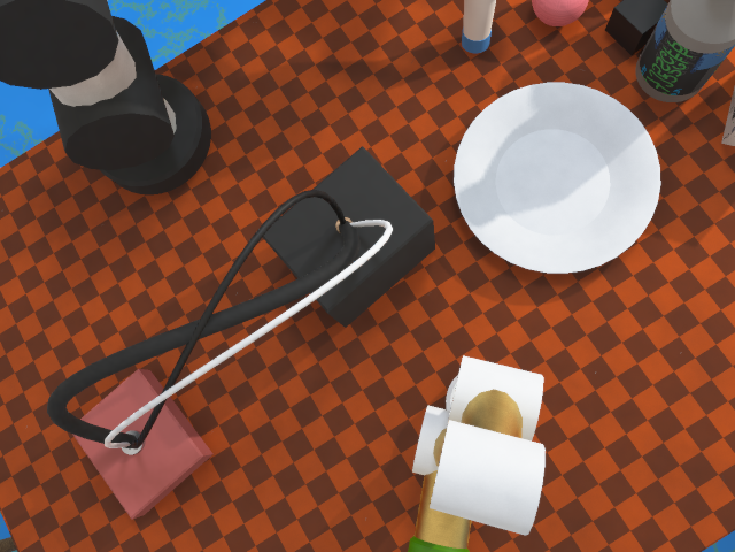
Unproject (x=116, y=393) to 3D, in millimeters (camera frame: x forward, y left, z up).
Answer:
(632, 246, -115)

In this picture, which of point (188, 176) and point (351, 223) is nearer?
point (351, 223)

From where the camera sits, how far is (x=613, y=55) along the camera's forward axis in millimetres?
672

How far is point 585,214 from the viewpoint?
2.094 feet

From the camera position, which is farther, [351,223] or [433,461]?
[351,223]

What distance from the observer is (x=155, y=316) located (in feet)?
2.215

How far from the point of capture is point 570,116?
25.78 inches

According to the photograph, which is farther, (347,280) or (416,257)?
(416,257)

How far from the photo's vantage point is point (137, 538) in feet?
2.070

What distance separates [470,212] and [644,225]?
16.4 centimetres

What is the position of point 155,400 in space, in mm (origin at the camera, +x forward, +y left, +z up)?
(453, 149, -87)

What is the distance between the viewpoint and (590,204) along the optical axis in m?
0.640

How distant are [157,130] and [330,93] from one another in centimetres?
19.5

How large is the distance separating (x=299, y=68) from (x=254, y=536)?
1.602 feet

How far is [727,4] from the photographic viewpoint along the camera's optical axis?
527mm

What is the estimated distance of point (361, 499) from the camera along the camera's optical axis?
613 mm

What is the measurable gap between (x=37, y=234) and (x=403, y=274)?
1.339ft
